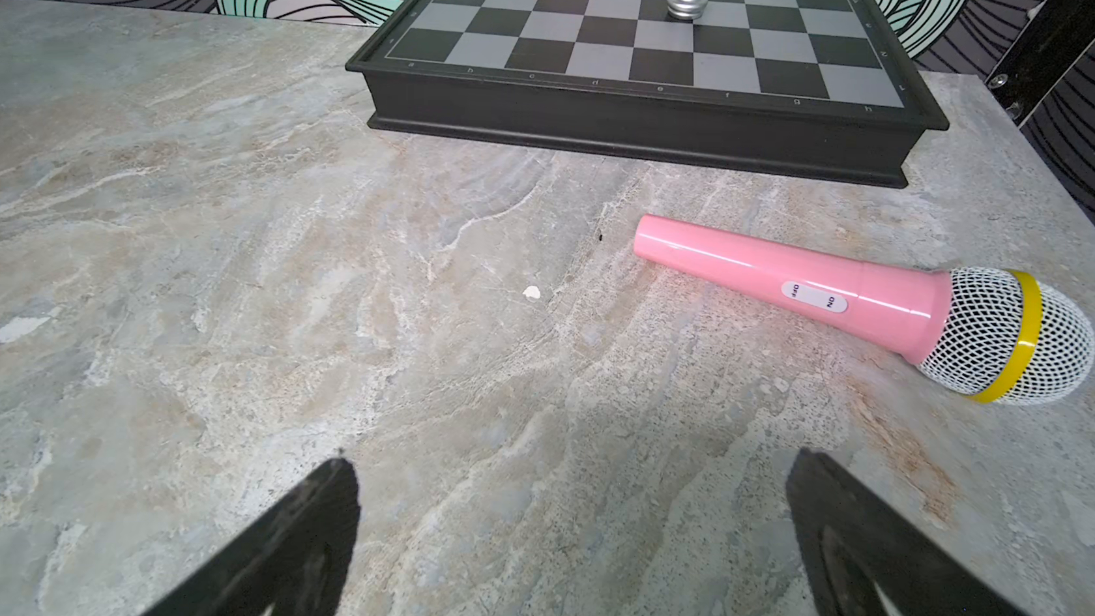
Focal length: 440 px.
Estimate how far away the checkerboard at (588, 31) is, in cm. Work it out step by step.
True span ~ 34.1 cm
Edges: (403, 18), (887, 54)
Apparent span = sqrt((887 - 403)**2 + (54 - 18)**2) = 485 px
Depth = focal length * true span / apparent span = 440 * 34.1 / 485 = 30.9 cm
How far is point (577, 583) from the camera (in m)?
0.152
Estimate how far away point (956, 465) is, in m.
0.177
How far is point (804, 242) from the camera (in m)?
0.252
